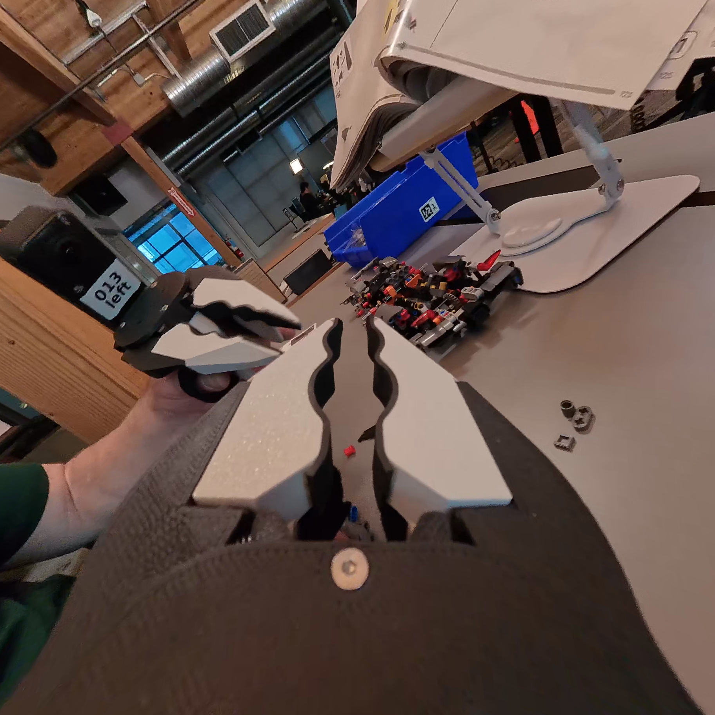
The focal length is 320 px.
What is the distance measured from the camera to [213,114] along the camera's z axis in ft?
15.90

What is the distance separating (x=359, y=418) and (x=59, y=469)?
17.66 inches

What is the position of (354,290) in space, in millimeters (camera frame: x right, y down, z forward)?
(-4, -97, 449)

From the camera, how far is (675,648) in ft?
0.37

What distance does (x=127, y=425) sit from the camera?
35.9 cm

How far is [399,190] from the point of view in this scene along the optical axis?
56.2 centimetres

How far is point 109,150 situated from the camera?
410.2 centimetres

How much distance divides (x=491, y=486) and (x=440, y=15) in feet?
0.95

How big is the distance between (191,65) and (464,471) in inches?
210.52

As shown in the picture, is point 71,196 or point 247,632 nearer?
point 247,632

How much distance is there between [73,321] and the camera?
0.68 metres

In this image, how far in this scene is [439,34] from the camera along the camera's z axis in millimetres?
203

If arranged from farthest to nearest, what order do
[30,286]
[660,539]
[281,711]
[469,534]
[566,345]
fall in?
[30,286], [566,345], [660,539], [469,534], [281,711]

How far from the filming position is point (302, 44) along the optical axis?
4.70 m

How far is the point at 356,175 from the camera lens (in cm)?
43.3

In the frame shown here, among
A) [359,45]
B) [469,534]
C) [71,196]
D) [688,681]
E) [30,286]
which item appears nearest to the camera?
[469,534]

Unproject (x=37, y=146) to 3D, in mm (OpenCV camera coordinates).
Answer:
(-3762, -2490, 3623)

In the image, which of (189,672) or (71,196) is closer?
(189,672)

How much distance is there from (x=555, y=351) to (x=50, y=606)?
0.54 metres

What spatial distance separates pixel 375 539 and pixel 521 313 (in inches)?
8.70

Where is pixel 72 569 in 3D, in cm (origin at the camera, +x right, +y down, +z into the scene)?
(-36.8, 27.4, 41.3)

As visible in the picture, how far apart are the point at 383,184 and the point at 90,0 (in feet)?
14.70

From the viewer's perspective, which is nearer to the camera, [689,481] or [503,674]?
[503,674]
